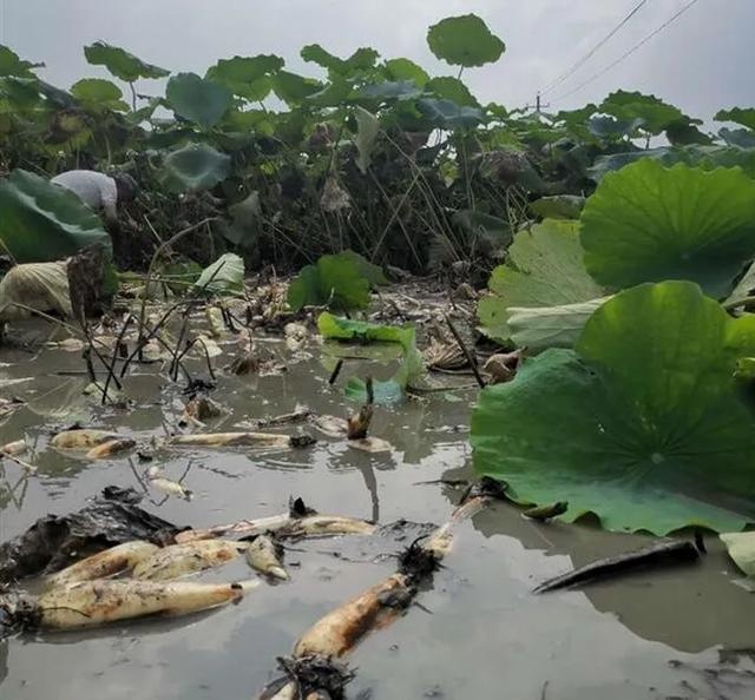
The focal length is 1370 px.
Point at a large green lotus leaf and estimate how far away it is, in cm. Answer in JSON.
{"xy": [537, 276], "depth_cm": 359.1}
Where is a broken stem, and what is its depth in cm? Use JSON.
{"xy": [465, 351], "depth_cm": 345.6}
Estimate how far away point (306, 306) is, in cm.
526.9
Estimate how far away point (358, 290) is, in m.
5.289
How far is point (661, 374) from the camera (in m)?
2.763
